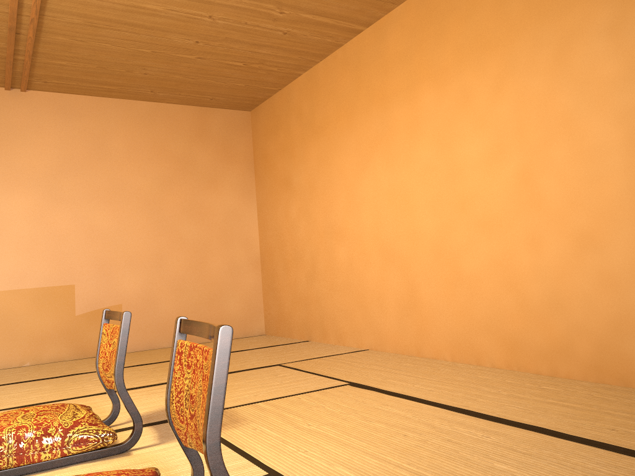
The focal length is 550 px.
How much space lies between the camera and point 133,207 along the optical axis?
17.9 ft

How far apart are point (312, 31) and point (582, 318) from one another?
286 centimetres

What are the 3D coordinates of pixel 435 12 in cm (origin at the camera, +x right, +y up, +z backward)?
(78, 156, -361)

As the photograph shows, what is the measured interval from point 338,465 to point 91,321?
4.00 meters

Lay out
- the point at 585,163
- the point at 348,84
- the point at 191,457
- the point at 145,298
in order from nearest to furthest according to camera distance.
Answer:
the point at 191,457 → the point at 585,163 → the point at 348,84 → the point at 145,298

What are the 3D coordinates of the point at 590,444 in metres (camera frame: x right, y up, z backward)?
(0.93, -0.66, -1.86)

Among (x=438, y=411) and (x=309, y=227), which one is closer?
(x=438, y=411)

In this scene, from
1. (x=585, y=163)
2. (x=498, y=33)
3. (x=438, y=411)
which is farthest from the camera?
(x=498, y=33)

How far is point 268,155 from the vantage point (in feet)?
19.1

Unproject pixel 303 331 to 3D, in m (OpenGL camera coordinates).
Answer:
(-0.13, -0.80, -5.31)

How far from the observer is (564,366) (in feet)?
9.48

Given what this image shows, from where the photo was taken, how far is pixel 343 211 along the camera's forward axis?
4.64 meters

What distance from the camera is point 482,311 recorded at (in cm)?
336

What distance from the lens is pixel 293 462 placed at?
6.22 ft

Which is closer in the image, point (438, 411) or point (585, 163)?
point (438, 411)

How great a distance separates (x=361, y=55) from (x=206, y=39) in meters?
1.21

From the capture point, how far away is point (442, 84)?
3578 mm

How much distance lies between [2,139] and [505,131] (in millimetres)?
4275

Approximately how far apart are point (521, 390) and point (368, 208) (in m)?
2.01

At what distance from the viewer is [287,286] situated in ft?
18.3

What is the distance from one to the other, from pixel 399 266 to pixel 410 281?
0.16m

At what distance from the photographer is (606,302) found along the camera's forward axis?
8.79 ft

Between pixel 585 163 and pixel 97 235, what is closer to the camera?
pixel 585 163
